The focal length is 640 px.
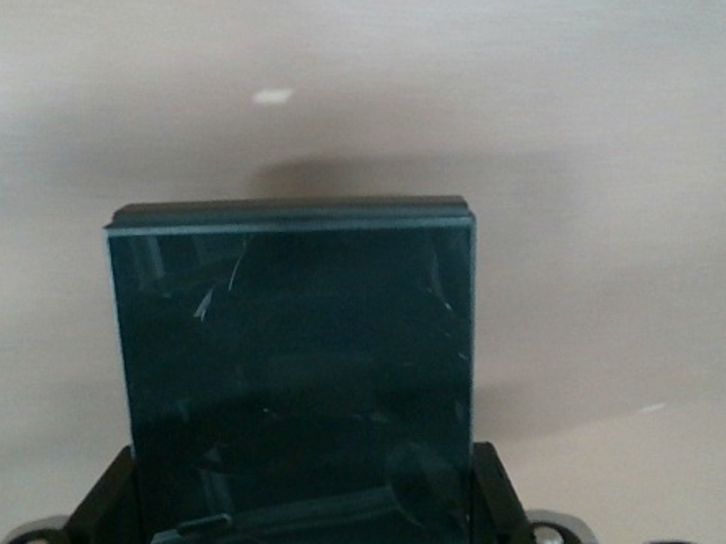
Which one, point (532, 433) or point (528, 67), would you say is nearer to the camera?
point (528, 67)

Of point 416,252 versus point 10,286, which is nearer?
point 416,252

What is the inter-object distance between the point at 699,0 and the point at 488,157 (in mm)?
62

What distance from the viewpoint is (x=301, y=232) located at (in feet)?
0.42

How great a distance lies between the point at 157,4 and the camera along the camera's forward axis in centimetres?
14.8

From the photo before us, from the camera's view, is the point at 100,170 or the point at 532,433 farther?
the point at 532,433

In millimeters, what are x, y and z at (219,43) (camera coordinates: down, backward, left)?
(-56, -151, 35)

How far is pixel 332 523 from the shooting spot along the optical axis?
0.15 metres

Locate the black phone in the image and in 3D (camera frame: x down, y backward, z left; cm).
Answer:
[298, 387], at (2.5, -13.9, 1.4)

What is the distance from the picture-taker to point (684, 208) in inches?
6.54

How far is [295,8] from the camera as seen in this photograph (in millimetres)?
148

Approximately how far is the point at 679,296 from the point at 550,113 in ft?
0.21

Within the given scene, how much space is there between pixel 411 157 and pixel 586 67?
0.158ft

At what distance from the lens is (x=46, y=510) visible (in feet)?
0.65

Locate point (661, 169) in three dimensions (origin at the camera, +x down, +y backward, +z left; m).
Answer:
(-0.027, -0.162, -0.077)

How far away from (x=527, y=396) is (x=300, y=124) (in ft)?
0.33

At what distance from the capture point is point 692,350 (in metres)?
0.18

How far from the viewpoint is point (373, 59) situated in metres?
0.15
